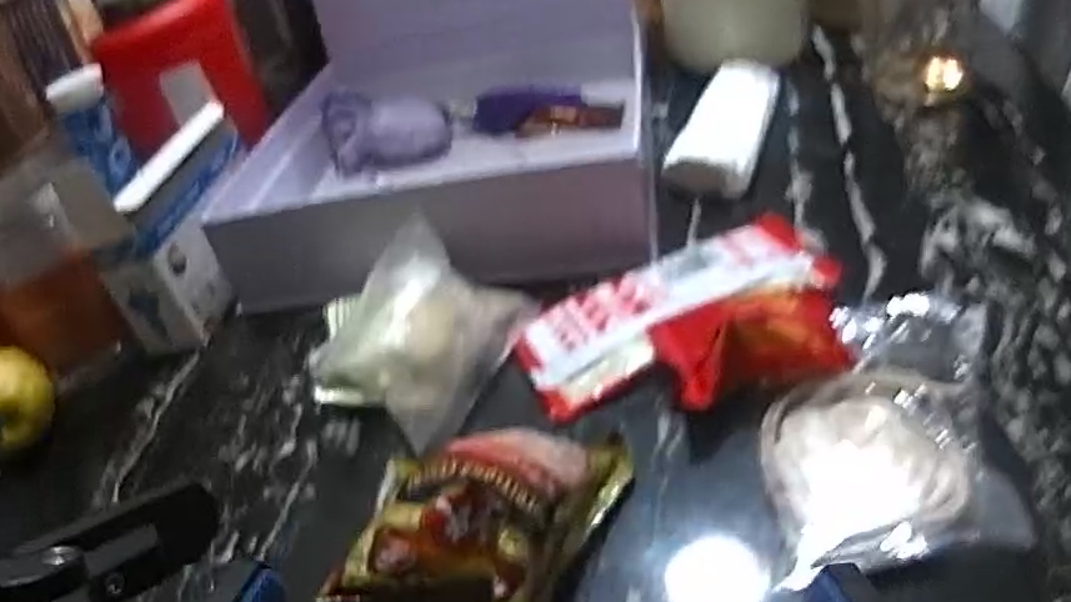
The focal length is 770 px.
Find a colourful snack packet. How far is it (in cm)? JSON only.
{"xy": [772, 335], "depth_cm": 25.8}
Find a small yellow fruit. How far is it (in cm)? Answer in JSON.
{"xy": [1, 380], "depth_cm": 31.5}
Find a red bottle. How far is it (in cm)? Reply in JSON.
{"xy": [189, 31], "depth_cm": 39.3}
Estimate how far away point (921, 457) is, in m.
0.219
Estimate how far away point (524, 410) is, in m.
0.297
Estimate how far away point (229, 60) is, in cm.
42.3
